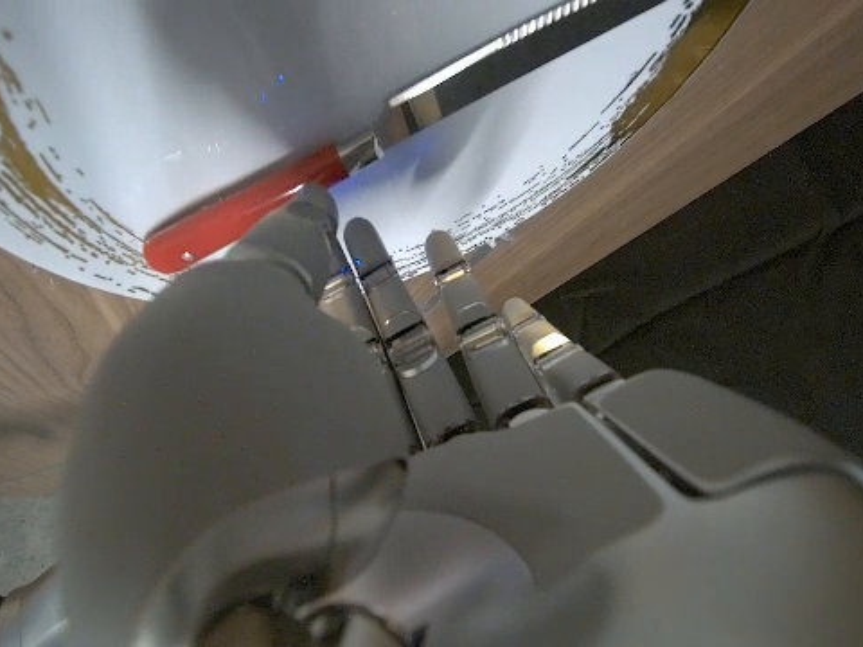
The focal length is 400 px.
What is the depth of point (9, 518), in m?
0.617
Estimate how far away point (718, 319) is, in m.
0.423
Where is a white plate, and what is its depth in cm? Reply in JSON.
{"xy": [67, 115], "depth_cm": 10.3}
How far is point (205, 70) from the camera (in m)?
0.108
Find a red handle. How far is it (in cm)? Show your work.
Pixel: (216, 225)
Edge pixels: (147, 262), (338, 158)
Apparent size = √((338 - 147)² + (262 - 158)²) = 217 px
Physical size ≈ 8.5 cm
Depth = focal length · physical size / apparent size = 400 · 8.5 / 217 = 15.7 cm
